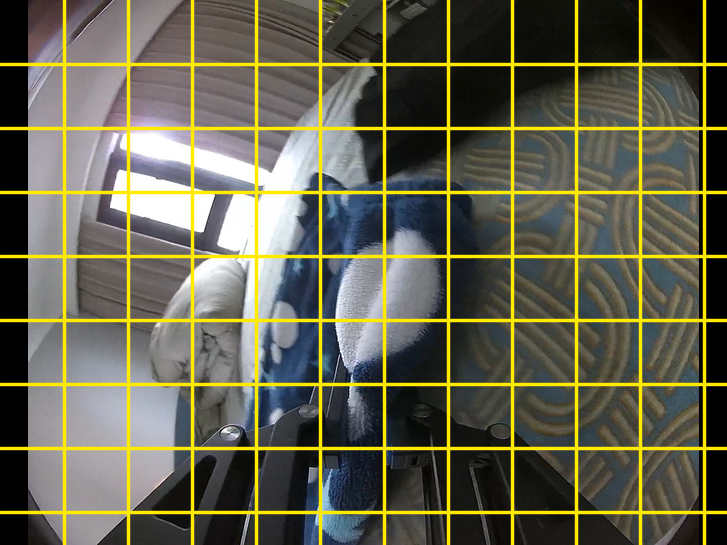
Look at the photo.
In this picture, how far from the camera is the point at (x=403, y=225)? 11.5 centimetres.
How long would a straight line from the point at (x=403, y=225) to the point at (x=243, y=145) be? 186.1 centimetres.
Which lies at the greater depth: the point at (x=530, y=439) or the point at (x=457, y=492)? The point at (x=530, y=439).
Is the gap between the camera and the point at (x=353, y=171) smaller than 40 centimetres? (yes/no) Yes.
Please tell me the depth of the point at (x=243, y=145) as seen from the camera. 144.6 centimetres.
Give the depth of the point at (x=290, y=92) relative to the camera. 136.4 centimetres.
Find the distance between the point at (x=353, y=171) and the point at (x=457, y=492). 33.1 centimetres.
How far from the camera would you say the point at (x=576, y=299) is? 7.5 centimetres.
